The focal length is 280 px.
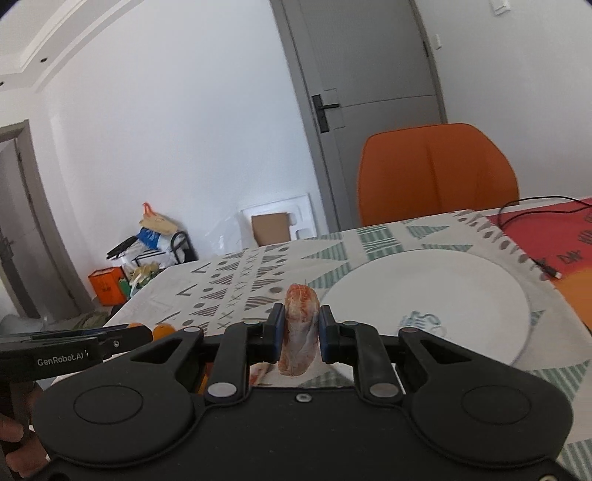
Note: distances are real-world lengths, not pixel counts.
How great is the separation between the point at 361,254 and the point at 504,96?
100.8cm

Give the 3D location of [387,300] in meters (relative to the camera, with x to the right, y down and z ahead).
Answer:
(0.092, 0.062, 0.291)

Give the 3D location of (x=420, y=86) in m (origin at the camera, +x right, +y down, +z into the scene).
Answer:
(0.703, -0.957, 1.365)

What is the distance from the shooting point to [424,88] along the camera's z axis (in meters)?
1.368

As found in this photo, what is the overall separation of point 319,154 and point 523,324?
1.564 meters

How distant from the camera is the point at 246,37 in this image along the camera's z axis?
1327 millimetres

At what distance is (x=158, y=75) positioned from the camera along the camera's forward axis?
4.729 ft

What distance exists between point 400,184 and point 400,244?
1.118ft

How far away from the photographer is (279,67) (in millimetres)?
1405

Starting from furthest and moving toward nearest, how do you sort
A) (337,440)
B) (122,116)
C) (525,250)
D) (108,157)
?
(108,157), (122,116), (525,250), (337,440)

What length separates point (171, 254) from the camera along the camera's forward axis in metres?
1.732

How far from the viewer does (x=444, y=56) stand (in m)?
1.129

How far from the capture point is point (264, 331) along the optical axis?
0.325ft

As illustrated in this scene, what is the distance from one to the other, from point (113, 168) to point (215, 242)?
1095mm

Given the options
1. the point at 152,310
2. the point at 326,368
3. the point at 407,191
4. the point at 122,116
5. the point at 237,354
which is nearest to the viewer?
the point at 237,354

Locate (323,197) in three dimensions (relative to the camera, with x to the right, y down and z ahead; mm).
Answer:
(119, -297, 1710)

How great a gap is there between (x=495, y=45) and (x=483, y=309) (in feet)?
3.639

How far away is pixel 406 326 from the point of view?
0.257 meters

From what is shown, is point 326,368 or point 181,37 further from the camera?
point 181,37

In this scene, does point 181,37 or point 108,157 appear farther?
point 108,157

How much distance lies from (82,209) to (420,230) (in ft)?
8.742

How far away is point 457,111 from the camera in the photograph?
1.248m

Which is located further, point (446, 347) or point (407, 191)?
point (407, 191)
